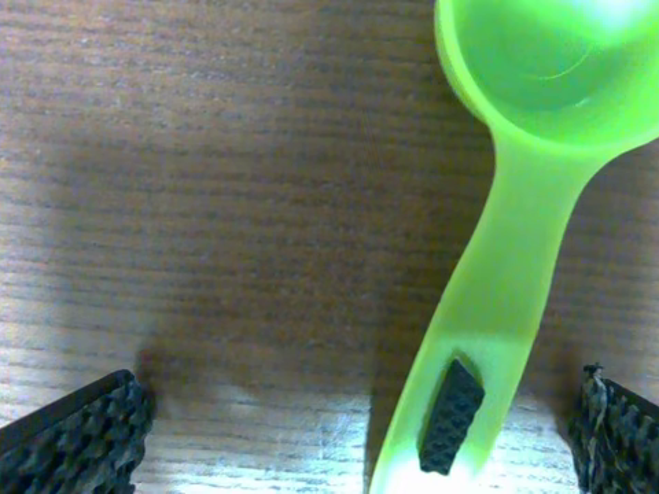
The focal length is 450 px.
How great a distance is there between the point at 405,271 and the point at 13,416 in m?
0.092

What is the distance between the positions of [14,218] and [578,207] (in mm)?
116

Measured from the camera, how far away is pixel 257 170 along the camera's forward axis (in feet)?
0.299

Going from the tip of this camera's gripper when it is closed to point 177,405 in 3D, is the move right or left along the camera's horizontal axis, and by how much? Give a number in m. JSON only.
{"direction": "left", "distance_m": 0.040}

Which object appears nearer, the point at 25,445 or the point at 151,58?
the point at 25,445

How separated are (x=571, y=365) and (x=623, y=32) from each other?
0.067 m

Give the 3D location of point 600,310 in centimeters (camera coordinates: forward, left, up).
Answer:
(9.0, -5.8, -1.4)

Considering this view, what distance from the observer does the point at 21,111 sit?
9.3cm

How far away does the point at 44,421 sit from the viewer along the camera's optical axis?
7.5 centimetres

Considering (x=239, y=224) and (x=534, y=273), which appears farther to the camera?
(x=239, y=224)

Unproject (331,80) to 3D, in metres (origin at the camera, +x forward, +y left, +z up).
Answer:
(0.087, -0.001, 0.033)

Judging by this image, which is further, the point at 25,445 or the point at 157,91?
the point at 157,91

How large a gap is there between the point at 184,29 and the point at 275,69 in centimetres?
1.9

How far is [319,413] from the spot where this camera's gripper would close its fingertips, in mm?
10

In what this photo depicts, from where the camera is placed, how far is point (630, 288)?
8.9 cm

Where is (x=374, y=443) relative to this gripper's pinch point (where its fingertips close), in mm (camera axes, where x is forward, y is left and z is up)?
(3, -3, -10)

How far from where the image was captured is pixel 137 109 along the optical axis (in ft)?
0.298

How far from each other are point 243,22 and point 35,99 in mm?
44

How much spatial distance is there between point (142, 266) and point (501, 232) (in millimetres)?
72

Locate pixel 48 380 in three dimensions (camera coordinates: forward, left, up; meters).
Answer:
(0.101, 0.061, -0.029)

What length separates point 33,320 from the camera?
0.099 meters

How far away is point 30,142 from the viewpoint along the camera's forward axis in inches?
3.67

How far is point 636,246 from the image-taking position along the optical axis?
0.088 meters

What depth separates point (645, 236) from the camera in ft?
0.286
